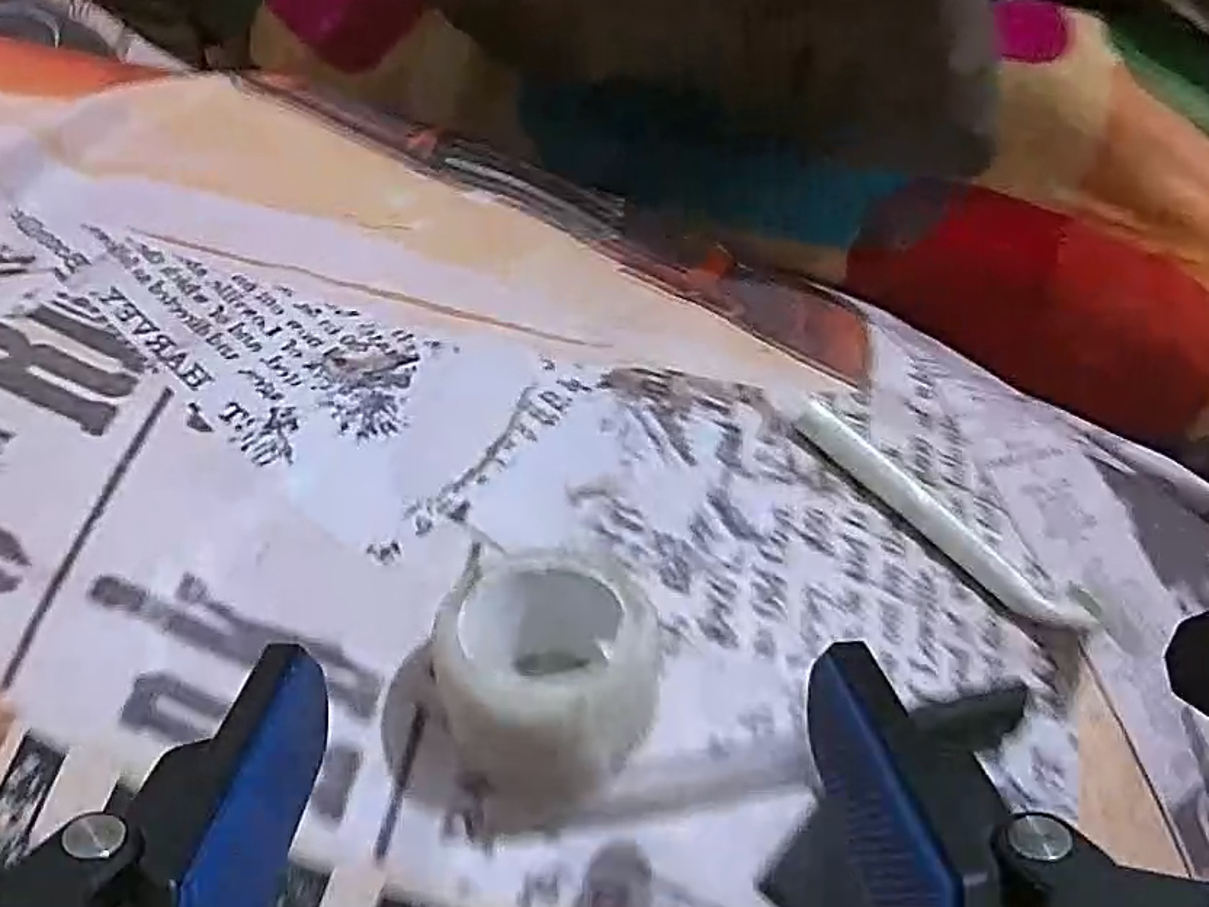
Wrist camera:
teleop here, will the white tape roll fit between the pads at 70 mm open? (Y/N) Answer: Y
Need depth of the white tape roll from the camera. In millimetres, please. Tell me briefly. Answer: That's 153 mm.
